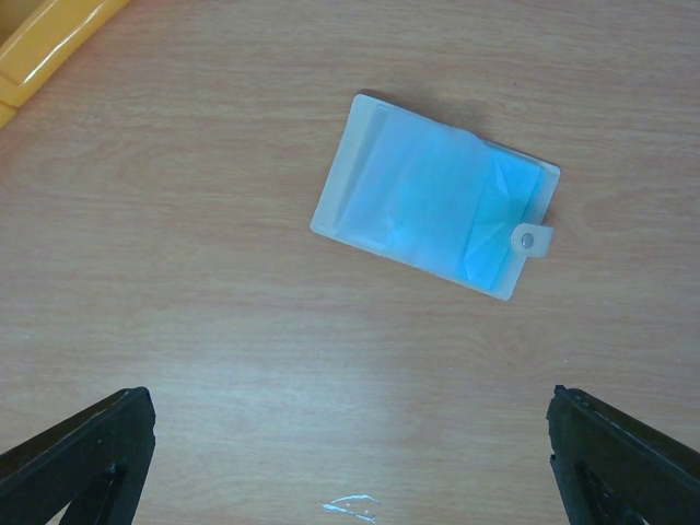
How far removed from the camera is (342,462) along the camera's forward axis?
35.0 centimetres

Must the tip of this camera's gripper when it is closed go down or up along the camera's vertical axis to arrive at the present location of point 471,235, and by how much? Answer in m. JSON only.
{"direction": "up", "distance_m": 0.051}

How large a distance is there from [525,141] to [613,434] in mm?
276

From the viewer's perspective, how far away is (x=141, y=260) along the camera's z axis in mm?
337

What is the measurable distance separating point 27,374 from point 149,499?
14.7 centimetres

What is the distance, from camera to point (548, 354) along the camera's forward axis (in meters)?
0.328

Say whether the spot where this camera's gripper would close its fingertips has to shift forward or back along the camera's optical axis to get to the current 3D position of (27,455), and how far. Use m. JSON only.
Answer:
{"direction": "back", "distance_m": 0.032}

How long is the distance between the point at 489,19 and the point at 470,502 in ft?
1.214

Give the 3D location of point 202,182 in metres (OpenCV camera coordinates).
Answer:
(-0.109, -0.059, 0.326)

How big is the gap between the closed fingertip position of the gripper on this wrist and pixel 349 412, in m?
0.264

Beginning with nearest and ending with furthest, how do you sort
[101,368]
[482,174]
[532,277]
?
[482,174], [532,277], [101,368]

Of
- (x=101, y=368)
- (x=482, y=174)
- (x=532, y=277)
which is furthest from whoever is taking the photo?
(x=101, y=368)

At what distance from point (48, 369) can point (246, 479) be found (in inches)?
7.44

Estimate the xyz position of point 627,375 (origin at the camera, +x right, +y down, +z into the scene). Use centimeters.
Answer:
(21.5, 8.9, 32.7)

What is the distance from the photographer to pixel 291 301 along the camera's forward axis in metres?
0.334

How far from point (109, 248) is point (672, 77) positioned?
43.2 cm

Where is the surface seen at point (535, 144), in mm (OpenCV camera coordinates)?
(136, -82, 308)

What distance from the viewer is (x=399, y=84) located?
308 mm

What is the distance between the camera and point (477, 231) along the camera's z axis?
1.006 feet

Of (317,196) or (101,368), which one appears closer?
(317,196)

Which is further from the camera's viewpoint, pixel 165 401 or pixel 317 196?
pixel 165 401

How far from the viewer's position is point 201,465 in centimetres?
35.8

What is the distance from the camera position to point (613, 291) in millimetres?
319

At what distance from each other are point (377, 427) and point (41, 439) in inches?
11.98

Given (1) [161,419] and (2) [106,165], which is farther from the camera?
(1) [161,419]

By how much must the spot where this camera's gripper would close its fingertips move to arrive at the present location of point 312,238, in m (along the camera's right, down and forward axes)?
(-0.027, -0.049, 0.231)

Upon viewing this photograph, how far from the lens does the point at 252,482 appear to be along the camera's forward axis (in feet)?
1.172
